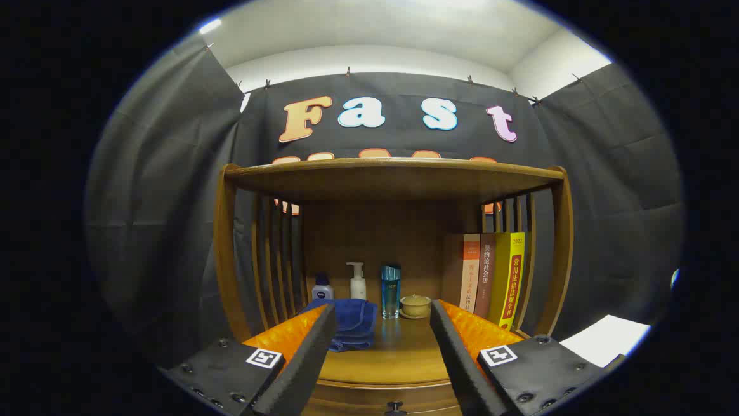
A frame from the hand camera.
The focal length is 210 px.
Estimate the camera's range to the folded blue towel at pixel (x=353, y=323). A rough figure will do.
Answer: Roughly 38 centimeters
How much distance separates the camera from the spot at pixel (x=406, y=91)? A rough figure will do.
Answer: Roughly 97 centimeters
The small lidded yellow pot at pixel (x=415, y=305) is how far from the small blue-capped bottle at pixel (x=323, y=288)? A rough figure will do.
Answer: Roughly 27 centimeters
Tell me the distance between the camera and the small blue-capped bottle at pixel (x=323, y=288). A rough figure will do.
Answer: Roughly 55 centimeters
Could you estimate how far the white pump bottle at pixel (x=357, y=280) is from the camera? A rough figure will do.
Answer: Roughly 56 centimeters
